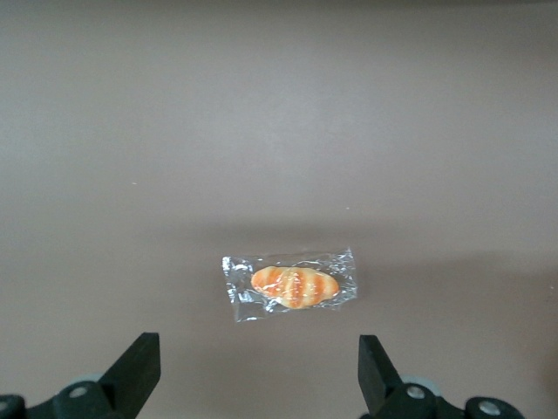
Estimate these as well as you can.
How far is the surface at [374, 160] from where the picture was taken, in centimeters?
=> 51.9 centimeters
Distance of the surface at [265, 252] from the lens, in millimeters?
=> 539 millimeters
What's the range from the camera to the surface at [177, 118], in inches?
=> 20.3 inches
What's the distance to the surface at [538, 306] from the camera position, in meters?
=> 0.541 meters
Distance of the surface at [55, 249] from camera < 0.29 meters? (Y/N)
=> N
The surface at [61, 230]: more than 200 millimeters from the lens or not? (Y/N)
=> Y
